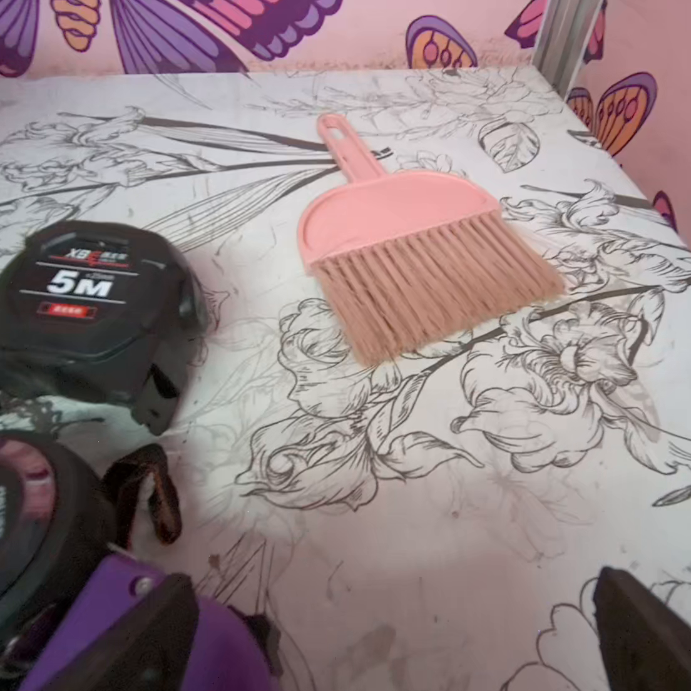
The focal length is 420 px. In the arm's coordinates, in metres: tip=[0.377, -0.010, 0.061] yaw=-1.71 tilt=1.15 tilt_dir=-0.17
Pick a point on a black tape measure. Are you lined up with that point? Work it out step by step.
Black tape measure: pixel (87, 326)
Spot straight below the gripper: (387, 634)
Error right in the picture ≈ -0.107 m
Error up in the picture ≈ 0.077 m
Picture right, in the arm's axes = (cos(yaw), sin(yaw)) = (cos(-1.71), sin(-1.71)) = (-0.139, -0.990)
Picture up, in the arm's axes = (-sin(yaw), cos(yaw)) = (0.990, -0.139)
Move = error right · picture right + error up · picture up = -0.107 · (-0.139, -0.990) + 0.077 · (0.990, -0.139) = (0.091, 0.095) m
Goal = tip + move = (0.377, -0.010) + (0.091, 0.095) = (0.468, 0.085) m
Distance to move = √(0.091² + 0.095²) = 0.132 m
Lined up (within 0.02 m)? 0.132 ≥ 0.02, so no
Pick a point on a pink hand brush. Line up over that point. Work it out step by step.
Pink hand brush: pixel (417, 258)
Spot straight below the gripper: (387, 634)
Error right in the picture ≈ 0.011 m
Error up in the picture ≈ 0.154 m
Picture right, in the arm's axes = (cos(yaw), sin(yaw)) = (cos(-1.71), sin(-1.71)) = (-0.139, -0.990)
Picture up, in the arm's axes = (-sin(yaw), cos(yaw)) = (0.990, -0.139)
Move = error right · picture right + error up · picture up = 0.011 · (-0.139, -0.990) + 0.154 · (0.990, -0.139) = (0.151, -0.032) m
Goal = tip + move = (0.377, -0.010) + (0.151, -0.032) = (0.528, -0.042) m
Distance to move = √(0.151² + (-0.032)²) = 0.154 m
Lined up to begin with (within 0.02 m)? 0.154 ≥ 0.02, so no
